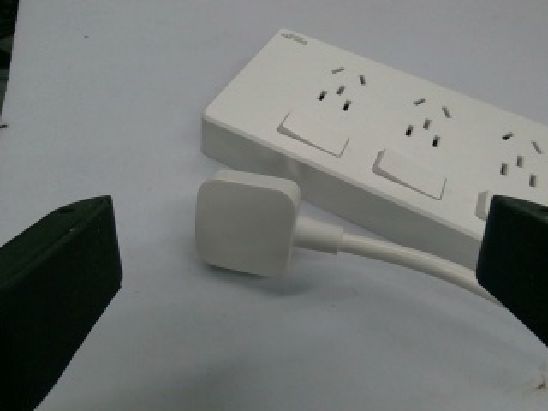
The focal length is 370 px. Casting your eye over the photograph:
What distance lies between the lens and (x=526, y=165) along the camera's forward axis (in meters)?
0.168

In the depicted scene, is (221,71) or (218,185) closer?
(218,185)

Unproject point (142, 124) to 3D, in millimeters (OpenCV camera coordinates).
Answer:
(-68, -42, 193)

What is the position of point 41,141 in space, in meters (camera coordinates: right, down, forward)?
(-0.113, -0.031, 0.180)

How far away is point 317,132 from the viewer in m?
0.166

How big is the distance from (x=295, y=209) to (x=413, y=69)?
170 mm

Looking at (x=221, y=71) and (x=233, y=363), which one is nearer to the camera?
(x=233, y=363)

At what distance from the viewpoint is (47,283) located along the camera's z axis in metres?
0.064

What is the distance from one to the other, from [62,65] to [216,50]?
9.0 cm

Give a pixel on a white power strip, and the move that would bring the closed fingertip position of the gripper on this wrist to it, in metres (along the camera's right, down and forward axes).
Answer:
[440,146], offset (0.067, -0.035, 0.056)

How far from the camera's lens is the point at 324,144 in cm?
16.2

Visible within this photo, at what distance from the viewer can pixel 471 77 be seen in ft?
0.807

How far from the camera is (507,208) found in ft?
0.274

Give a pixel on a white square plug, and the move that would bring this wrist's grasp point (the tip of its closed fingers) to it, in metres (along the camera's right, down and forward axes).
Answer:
[247, 221], offset (-0.019, -0.002, 0.021)

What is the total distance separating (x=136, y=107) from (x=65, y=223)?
0.464 feet

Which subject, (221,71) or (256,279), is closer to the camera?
(256,279)

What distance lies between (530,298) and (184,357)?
10.8cm

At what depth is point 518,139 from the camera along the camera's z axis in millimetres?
178

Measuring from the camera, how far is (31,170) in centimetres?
17.1
